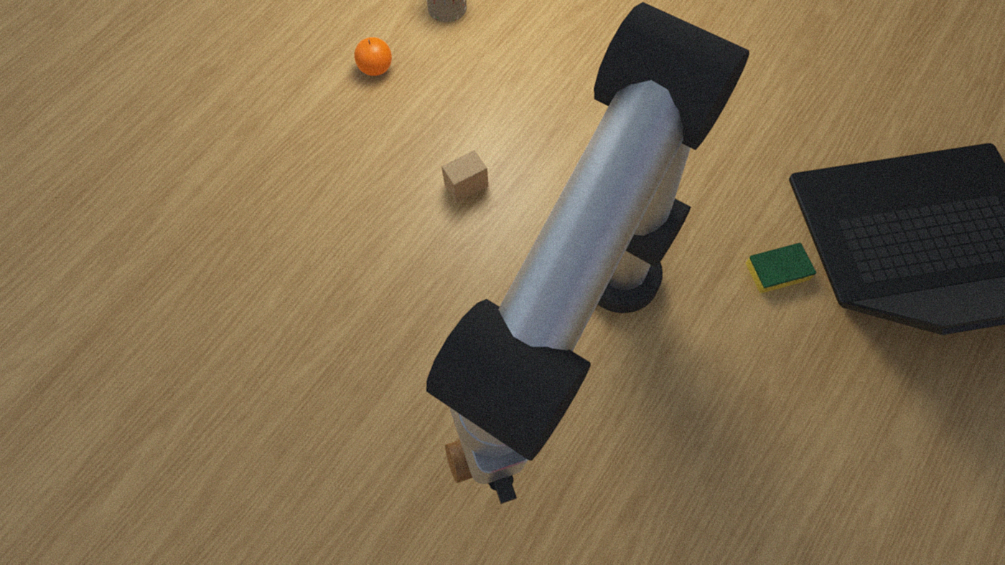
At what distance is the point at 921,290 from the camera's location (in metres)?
1.036

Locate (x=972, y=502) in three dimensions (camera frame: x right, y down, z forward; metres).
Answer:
(0.630, 0.295, 0.930)

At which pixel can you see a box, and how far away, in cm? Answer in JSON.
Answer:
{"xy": [465, 176], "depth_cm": 109.6}

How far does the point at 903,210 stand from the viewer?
110.3 centimetres

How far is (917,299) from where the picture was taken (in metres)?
0.987

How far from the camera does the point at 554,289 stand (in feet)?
1.730

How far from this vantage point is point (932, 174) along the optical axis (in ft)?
3.709

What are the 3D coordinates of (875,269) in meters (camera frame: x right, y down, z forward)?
(0.571, -0.020, 1.061)

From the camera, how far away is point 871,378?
100.3 cm

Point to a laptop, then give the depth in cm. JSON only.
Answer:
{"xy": [913, 236], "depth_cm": 108.3}

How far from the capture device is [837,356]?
1018 millimetres

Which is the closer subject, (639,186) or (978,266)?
(639,186)

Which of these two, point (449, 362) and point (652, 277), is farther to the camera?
point (652, 277)

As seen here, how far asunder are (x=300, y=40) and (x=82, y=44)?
40.9 cm

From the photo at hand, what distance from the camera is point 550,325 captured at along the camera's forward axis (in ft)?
1.719

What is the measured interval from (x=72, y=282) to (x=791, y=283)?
44.03 inches

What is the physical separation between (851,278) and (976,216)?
0.795 feet

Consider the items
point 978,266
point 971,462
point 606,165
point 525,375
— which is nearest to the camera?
point 525,375

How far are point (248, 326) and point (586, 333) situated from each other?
0.513 metres
